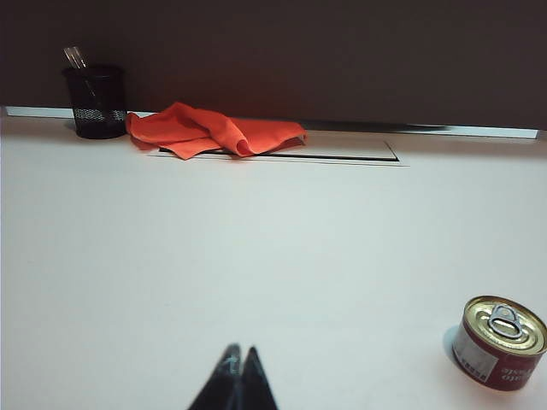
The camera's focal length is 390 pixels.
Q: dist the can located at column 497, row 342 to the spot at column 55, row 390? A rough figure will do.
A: Straight line: 11in.
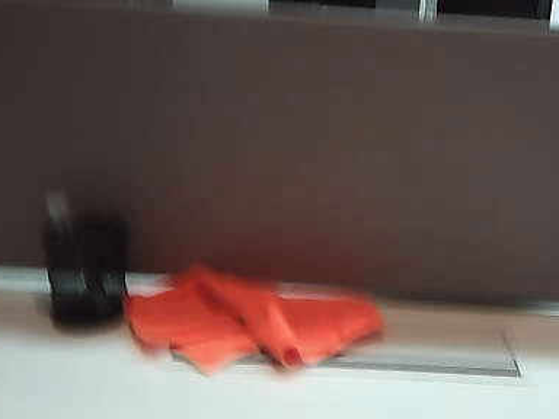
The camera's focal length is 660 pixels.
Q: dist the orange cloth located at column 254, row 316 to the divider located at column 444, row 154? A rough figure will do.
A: Straight line: 11in.
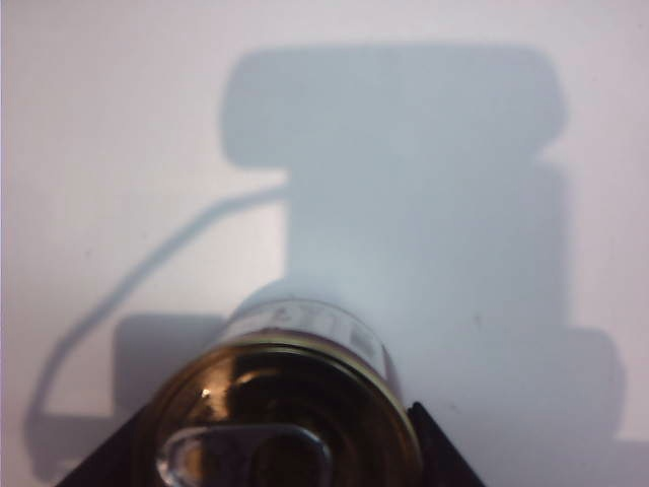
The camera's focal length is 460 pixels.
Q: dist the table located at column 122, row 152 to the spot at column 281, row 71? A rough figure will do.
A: Straight line: 2in.
